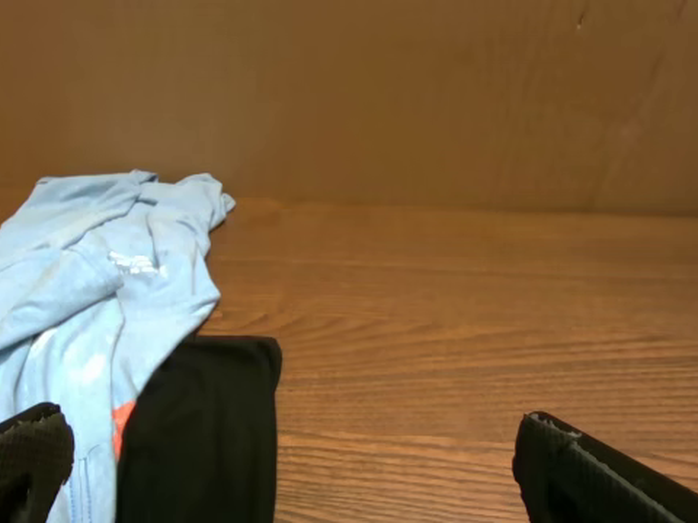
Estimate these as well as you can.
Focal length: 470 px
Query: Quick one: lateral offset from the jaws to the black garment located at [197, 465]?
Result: Roughly 52 mm left for the black garment located at [197, 465].
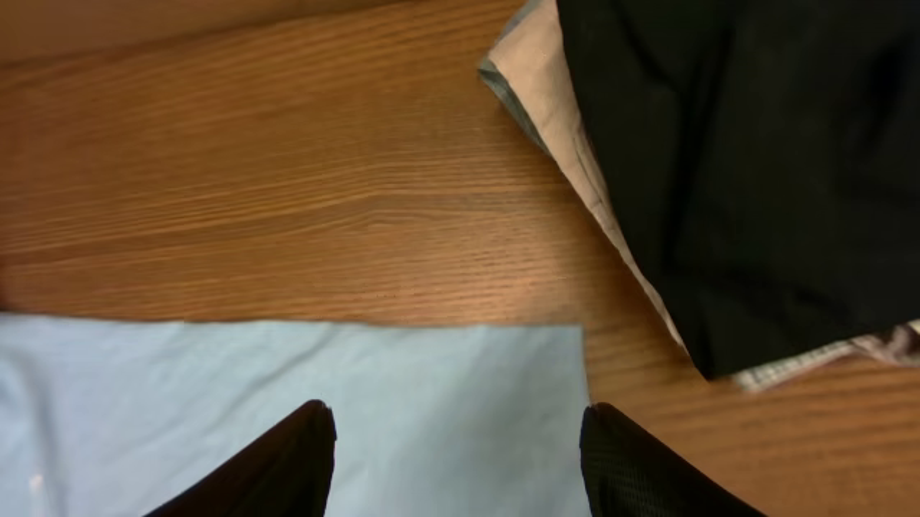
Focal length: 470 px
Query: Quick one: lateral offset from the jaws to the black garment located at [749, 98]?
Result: Roughly 95 mm right for the black garment located at [749, 98].
